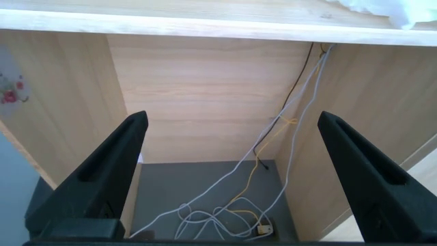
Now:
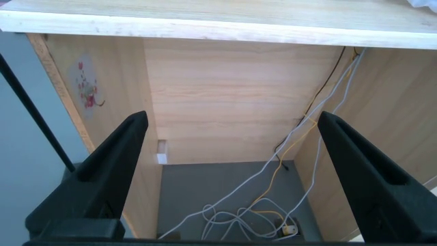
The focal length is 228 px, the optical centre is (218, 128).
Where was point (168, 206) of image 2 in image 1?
[143, 205]
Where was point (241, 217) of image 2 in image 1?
[216, 216]
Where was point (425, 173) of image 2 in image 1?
hidden
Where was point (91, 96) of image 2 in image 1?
[11, 92]
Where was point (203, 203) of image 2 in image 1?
[179, 202]
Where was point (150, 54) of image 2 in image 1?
[116, 52]
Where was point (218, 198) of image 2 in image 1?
[194, 197]
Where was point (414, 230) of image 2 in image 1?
on the gripper
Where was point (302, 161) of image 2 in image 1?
[281, 160]
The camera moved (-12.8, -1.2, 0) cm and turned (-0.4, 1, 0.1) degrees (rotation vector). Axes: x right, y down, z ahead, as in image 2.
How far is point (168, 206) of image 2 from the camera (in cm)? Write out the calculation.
Match in image 1: (143, 205)
Lens distortion: small
Without the rotation = (143, 205) rotated by (0.4, -1, -0.1) degrees = (139, 204)
Disparity in x = 139 - 168 = -29 px
Pixels from centre = 139 - 218 = -79 px
Depth = (focal length * move right - pixels from centre * move ahead) / disparity = (228 * (-12.8) - (-79) * 0) / (-29) = (-2918.4 - 0) / (-29) = -2918.4 / (-29) = 100.6 cm
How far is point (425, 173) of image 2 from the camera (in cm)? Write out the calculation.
Match in image 1: hidden, so can't triangulate
Depth ~ 59.6 cm
